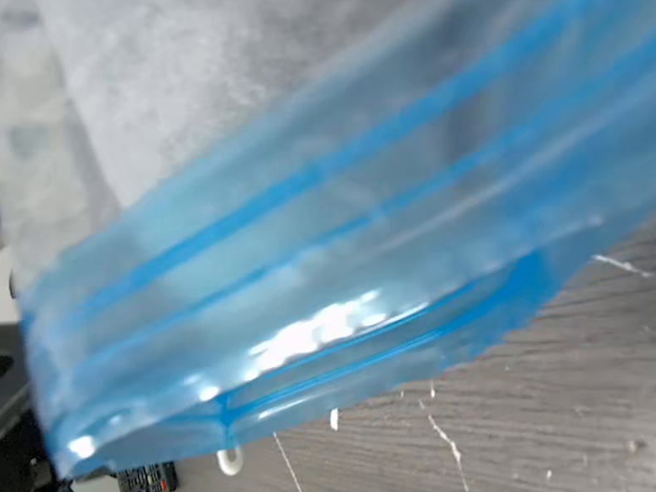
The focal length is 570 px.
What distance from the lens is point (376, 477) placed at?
0.795ft

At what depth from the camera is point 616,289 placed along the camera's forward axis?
121 mm

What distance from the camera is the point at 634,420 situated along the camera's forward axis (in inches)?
4.85

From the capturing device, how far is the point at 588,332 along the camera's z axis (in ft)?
0.428

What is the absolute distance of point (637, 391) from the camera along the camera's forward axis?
0.121 m

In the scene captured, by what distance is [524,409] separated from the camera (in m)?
0.156
